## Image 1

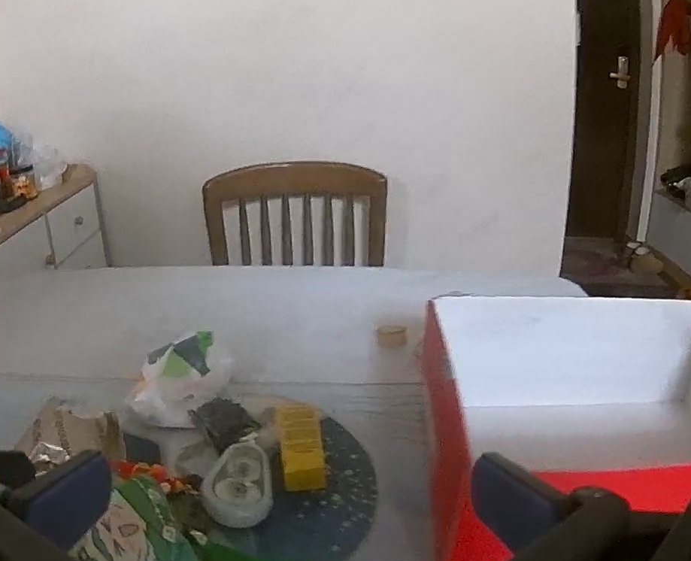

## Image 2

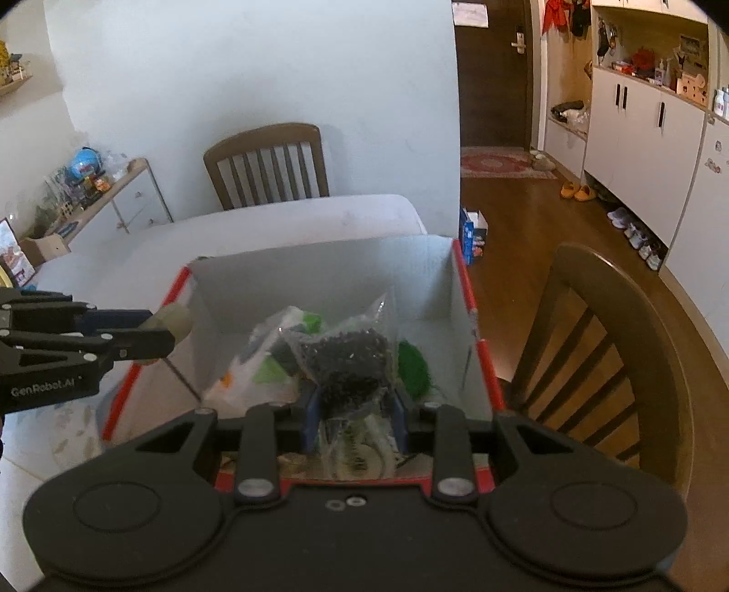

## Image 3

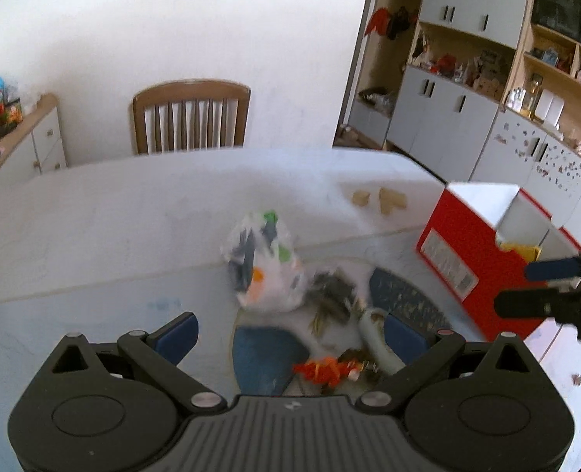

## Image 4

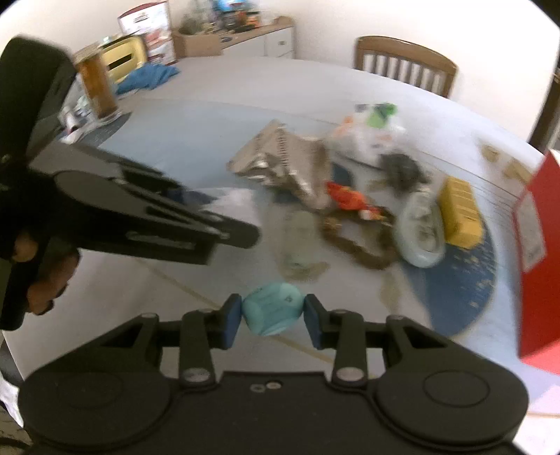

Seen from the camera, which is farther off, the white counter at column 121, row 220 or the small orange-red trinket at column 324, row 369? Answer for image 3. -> Farther: the white counter
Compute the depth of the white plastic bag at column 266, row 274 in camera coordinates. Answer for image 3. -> Around 0.26 m.
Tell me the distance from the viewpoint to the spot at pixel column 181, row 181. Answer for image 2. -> Maybe 1.27 m.
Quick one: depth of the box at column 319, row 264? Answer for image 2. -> Its depth is about 0.33 m.
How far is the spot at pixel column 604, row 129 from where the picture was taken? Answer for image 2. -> 1.51 m.
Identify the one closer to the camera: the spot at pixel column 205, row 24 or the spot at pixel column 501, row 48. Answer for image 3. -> That's the spot at pixel column 205, row 24.
